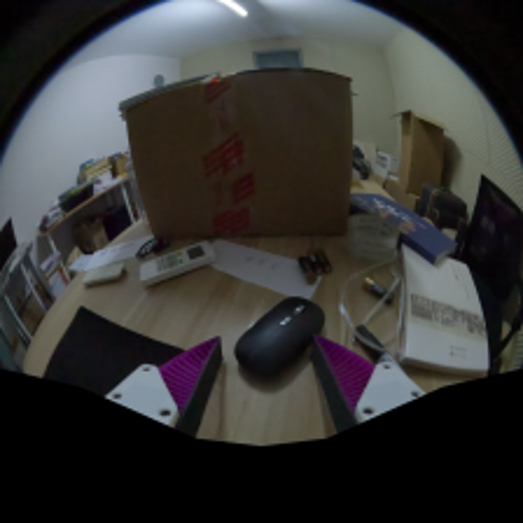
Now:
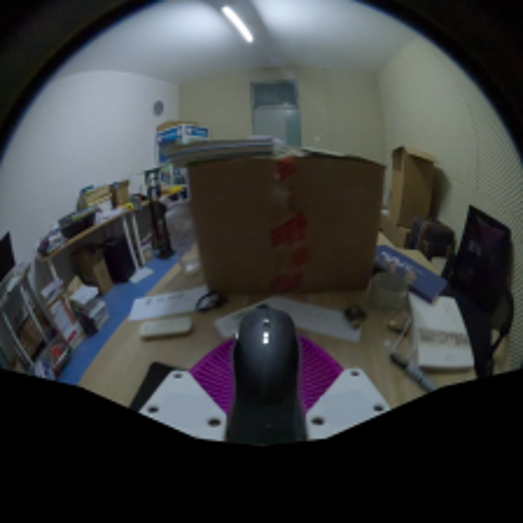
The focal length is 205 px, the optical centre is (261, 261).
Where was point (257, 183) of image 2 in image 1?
[186, 109]
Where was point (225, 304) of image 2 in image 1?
[164, 249]
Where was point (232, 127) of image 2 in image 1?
hidden
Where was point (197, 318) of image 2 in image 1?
[133, 264]
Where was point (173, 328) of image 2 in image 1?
[108, 273]
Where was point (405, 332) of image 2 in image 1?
[388, 298]
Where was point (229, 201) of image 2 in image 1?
[160, 134]
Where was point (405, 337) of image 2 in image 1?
[387, 305]
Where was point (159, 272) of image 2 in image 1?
hidden
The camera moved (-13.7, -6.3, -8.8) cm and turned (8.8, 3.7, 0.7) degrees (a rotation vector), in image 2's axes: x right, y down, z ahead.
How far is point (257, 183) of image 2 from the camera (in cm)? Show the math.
In image 1: (186, 109)
Lens distortion: too large to triangulate
Depth by eye ~ 36.2 cm
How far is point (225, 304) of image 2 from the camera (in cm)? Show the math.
In image 1: (164, 249)
Lens distortion: too large to triangulate
Depth by eye ~ 45.5 cm
